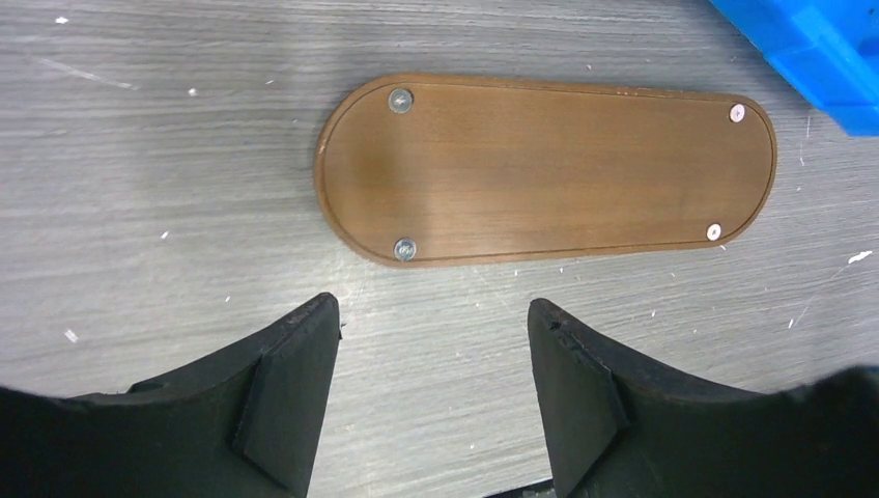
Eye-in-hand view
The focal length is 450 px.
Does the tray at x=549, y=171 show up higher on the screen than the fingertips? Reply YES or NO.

YES

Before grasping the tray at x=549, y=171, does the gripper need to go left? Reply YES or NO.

NO

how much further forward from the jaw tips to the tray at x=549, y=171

About 0.117 metres

